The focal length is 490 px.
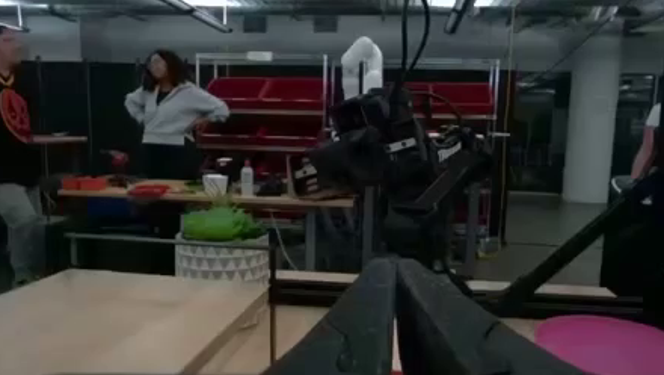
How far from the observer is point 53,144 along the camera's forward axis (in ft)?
11.170

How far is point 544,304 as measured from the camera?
736 millimetres

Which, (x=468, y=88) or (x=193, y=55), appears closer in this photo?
(x=468, y=88)

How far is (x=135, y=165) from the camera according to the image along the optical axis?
126.29 inches

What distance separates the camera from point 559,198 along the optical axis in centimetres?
456.2

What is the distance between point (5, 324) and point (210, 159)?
301.2cm

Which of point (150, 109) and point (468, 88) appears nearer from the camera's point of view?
point (150, 109)

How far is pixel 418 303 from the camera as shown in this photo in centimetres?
8.4

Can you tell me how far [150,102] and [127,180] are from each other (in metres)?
0.637

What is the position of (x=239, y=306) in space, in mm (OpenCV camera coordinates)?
(-68, 87, 361)

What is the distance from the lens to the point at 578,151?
437.2 cm

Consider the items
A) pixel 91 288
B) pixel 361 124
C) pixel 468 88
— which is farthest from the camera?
pixel 468 88

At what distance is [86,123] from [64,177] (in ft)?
3.877

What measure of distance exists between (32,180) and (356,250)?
186.2 centimetres

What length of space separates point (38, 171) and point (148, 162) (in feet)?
2.182

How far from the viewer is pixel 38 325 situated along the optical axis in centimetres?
31.1

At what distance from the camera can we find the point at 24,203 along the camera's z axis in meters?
2.579

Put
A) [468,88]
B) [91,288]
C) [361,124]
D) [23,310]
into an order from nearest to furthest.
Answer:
[23,310], [91,288], [361,124], [468,88]

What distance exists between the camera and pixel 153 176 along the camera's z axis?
3198 millimetres

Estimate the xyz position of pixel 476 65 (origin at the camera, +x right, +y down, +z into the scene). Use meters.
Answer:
(1.297, -1.087, 4.349)

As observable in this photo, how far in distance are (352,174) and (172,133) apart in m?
2.861

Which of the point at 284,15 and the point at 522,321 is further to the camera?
the point at 284,15

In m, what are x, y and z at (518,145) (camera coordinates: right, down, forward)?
(1.714, -0.379, 4.410)
